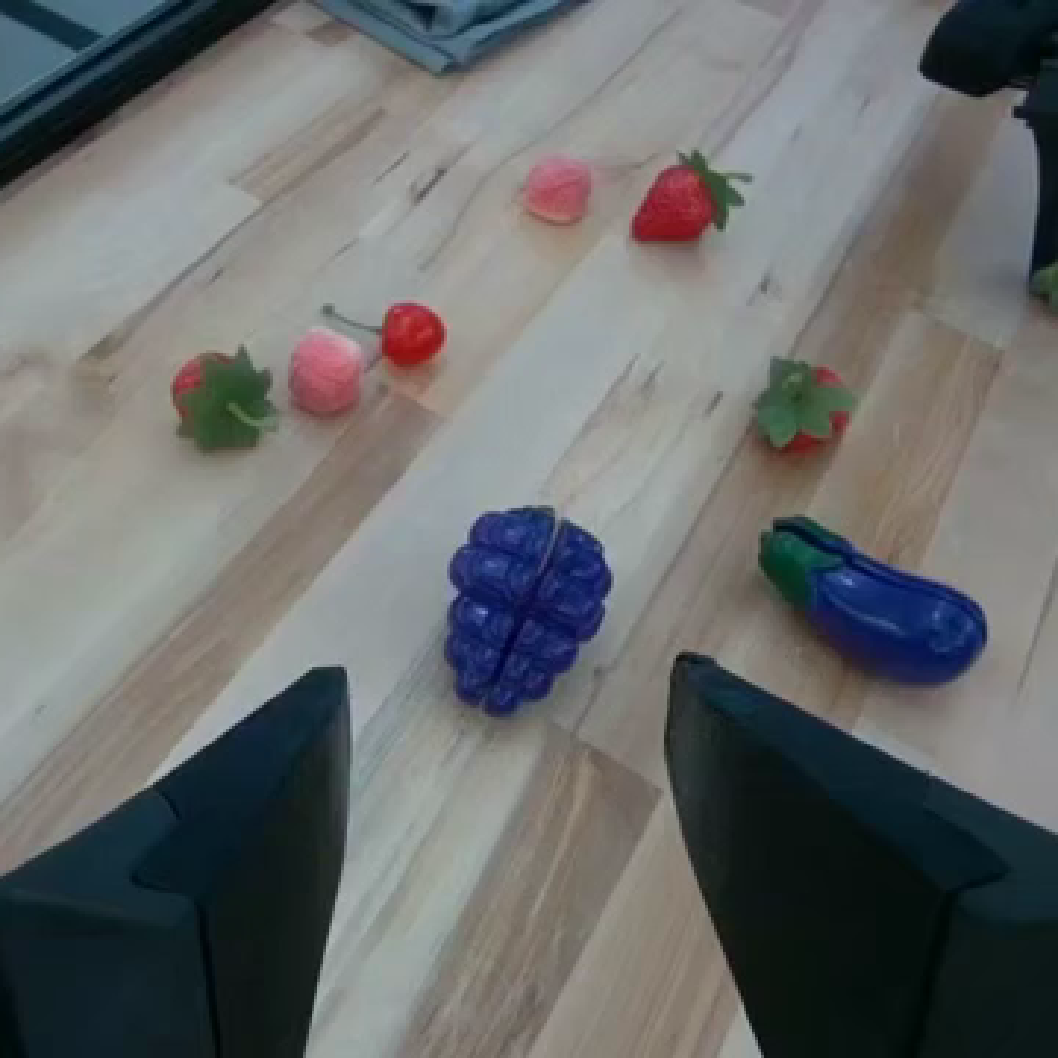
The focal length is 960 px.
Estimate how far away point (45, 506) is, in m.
0.330
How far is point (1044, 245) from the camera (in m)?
0.417
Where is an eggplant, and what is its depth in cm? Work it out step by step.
Pixel: (897, 621)
Edge pixels: (842, 654), (886, 564)
Span in the image = √((886 - 842)² + (654 - 564)²) = 100 px
Physical span ≈ 3.2 cm
Depth = focal length × physical span / span in the image = 960 × 3.2 / 100 = 30.7 cm
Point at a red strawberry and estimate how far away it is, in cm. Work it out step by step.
Pixel: (689, 201)
Edge pixels: (654, 186), (723, 226)
Span in the image = √((723 - 654)² + (226 - 186)²) = 80 px
Physical span ≈ 3.7 cm
Depth = focal length × physical span / span in the image = 960 × 3.7 / 80 = 44.4 cm
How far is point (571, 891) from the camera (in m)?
0.275
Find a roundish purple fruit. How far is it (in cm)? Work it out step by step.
Pixel: (533, 577)
Edge pixels: (461, 694), (569, 523)
Span in the image = √((569 - 461)² + (694 - 523)²) = 202 px
Physical span ≈ 6.1 cm
Depth = focal length × physical span / span in the image = 960 × 6.1 / 202 = 29.0 cm
